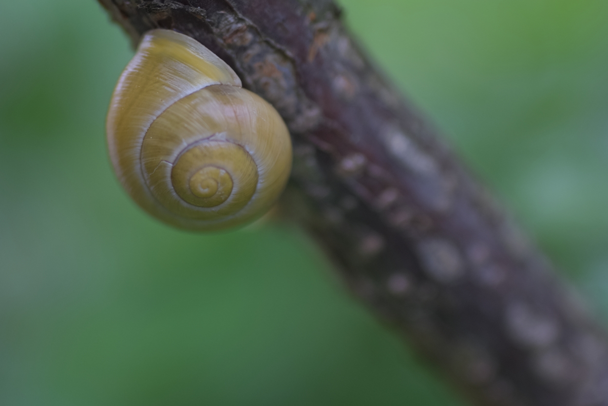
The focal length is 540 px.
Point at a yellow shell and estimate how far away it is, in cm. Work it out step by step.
Location: (194, 137)
Edges: (134, 56), (255, 217)
Size in the image = sqrt((255 - 134)**2 + (217 - 56)**2) = 201 px
Actual size ~ 2.0 cm
Depth = focal length * actual size / size in the image = 540 * 2.0 / 201 = 5.4 cm
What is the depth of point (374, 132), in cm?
6.6
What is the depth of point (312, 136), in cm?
6.2
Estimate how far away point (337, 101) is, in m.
0.062
